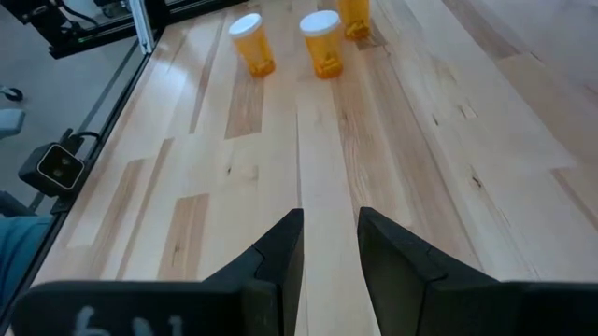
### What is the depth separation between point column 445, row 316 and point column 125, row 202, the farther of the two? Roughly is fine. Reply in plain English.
I'd say 11 inches.

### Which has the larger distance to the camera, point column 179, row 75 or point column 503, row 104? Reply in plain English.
It would be point column 179, row 75.

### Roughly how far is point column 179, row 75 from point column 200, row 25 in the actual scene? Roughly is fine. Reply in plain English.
I'd say 7 inches.

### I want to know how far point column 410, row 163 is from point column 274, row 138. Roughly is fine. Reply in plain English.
Roughly 6 inches.

